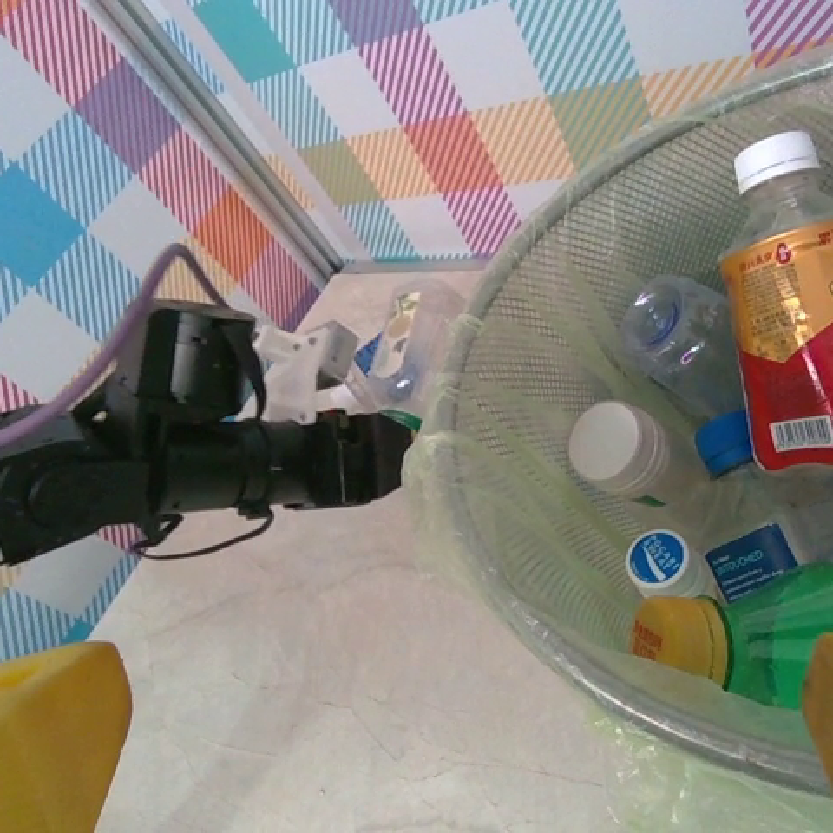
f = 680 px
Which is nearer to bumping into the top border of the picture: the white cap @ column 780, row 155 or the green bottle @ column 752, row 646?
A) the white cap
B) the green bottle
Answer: A
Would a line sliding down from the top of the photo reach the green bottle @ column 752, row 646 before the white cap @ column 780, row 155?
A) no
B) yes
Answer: A
